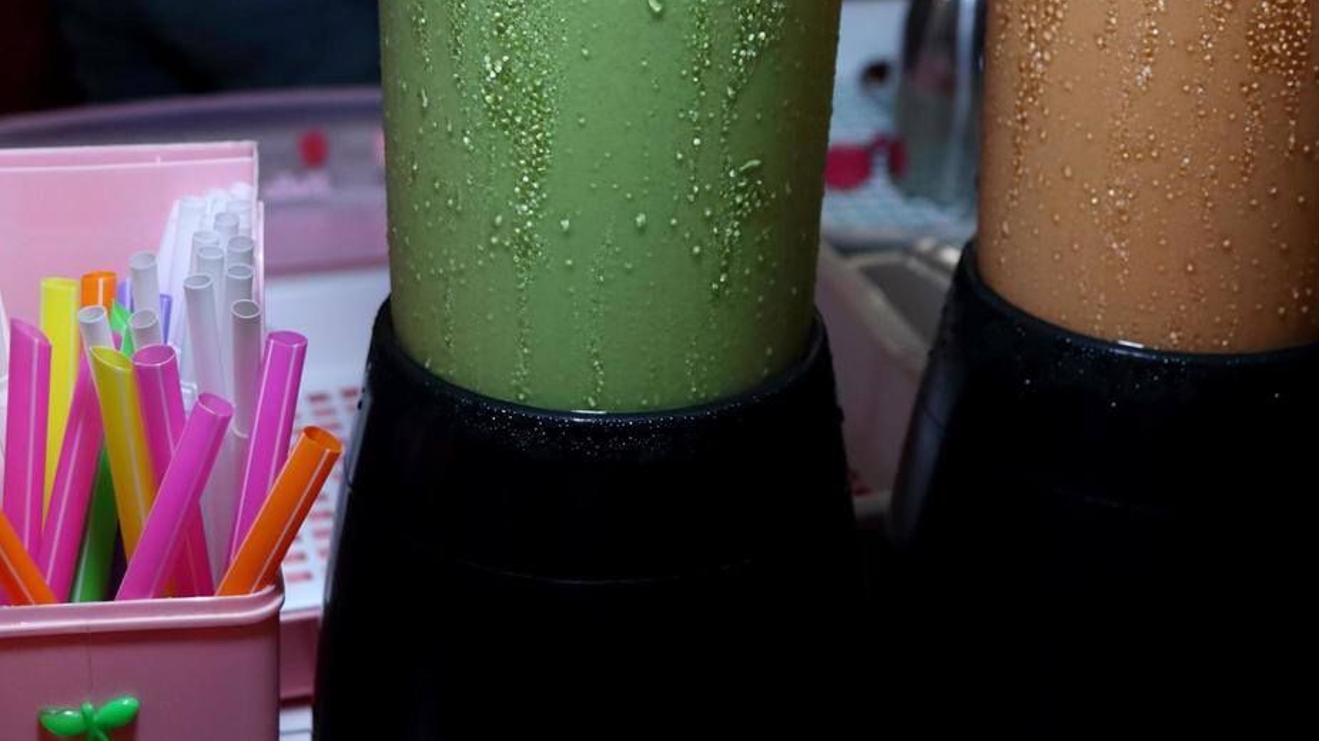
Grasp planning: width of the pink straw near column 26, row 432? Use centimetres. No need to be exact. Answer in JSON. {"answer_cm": 1}
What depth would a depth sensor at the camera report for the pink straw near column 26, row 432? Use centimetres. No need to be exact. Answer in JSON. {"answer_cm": 73}
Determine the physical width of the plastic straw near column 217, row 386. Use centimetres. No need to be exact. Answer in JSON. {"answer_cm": 1}
